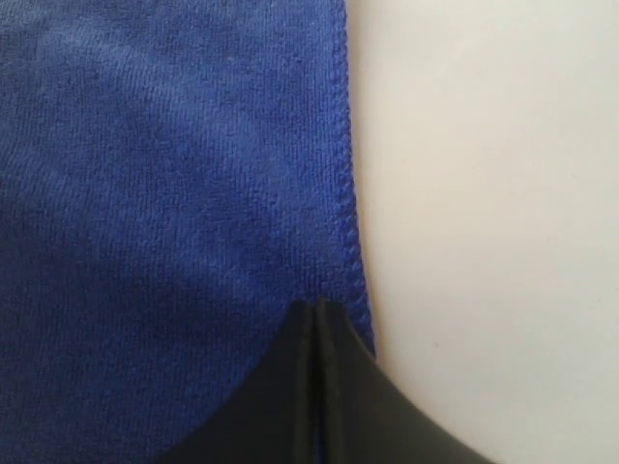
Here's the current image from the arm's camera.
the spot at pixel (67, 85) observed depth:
0.15m
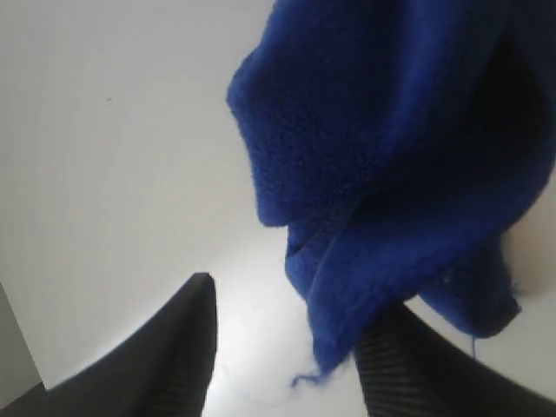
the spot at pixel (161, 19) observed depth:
0.23m
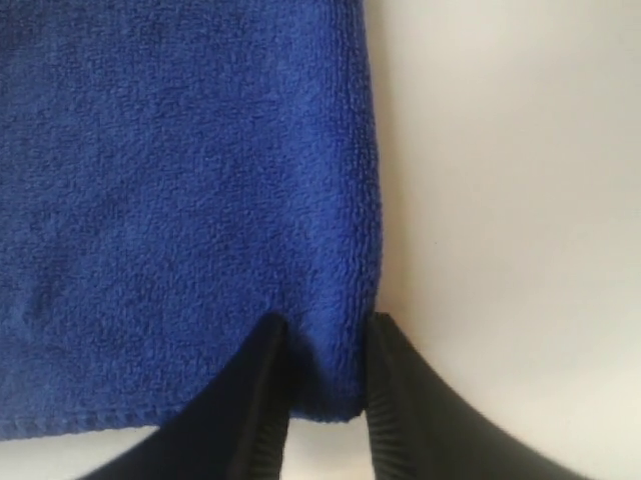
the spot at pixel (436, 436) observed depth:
0.07m
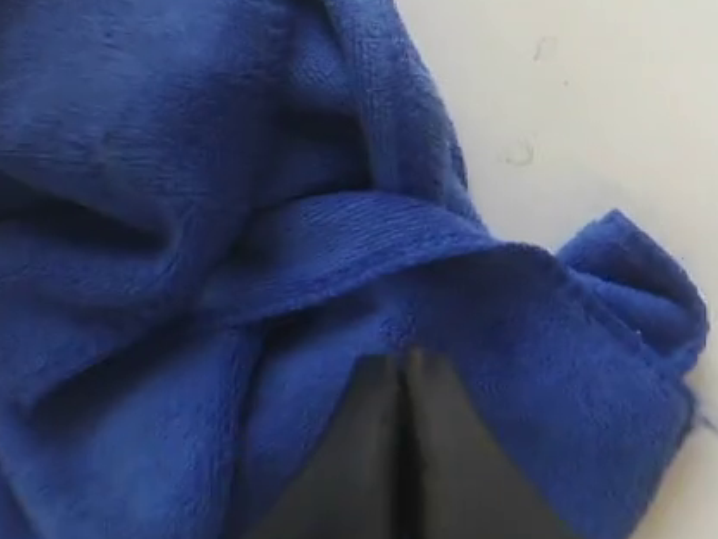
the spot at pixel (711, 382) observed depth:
0.23m
